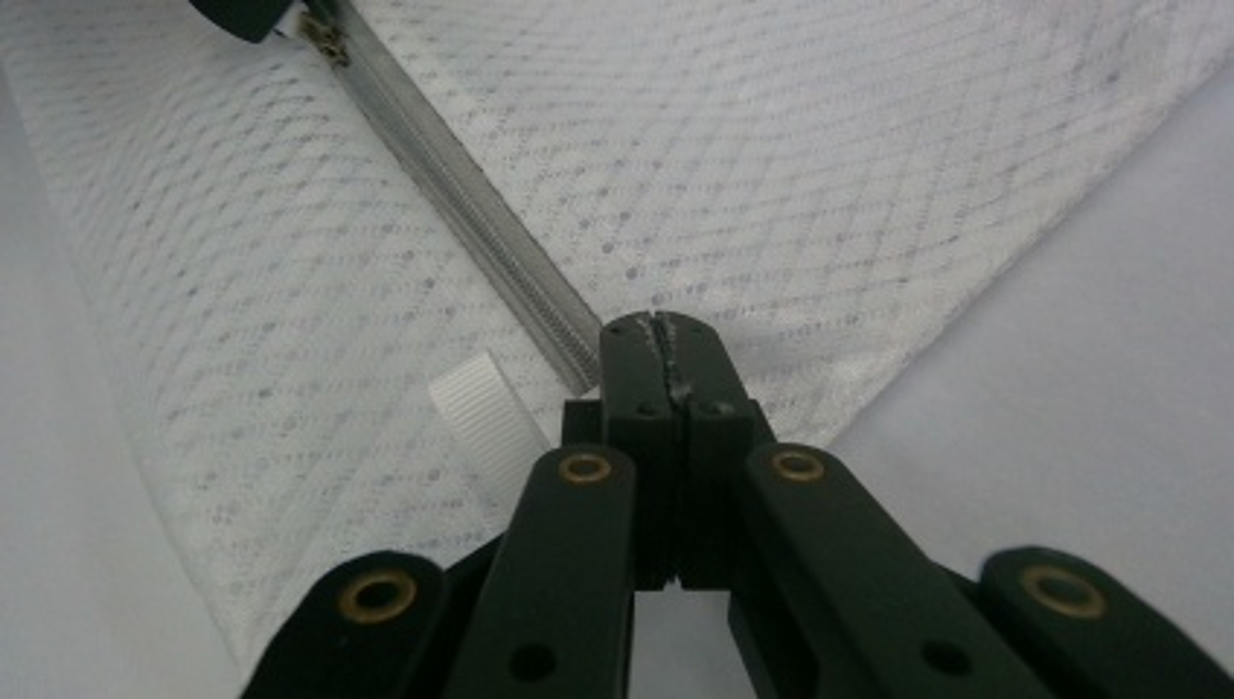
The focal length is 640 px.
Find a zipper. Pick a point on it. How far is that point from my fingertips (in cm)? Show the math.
Where the fingertips would meet: at (666, 386), depth ≈ 11.2 cm
Zipper: at (481, 219), depth ≈ 12.5 cm
Ahead = object depth − fingertip depth = 12.5 − 11.2 = 1.3 cm
Right of the fingertips ≈ -3.5 cm
Down from the fingertips ≈ -3.2 cm
Total distance = √(ahead² + right² + down²) = √(1.3² + (-3.5)² + (-3.2)²) = 4.9 cm
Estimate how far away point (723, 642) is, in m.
0.097
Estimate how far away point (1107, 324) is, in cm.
10.7
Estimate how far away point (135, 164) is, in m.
0.153
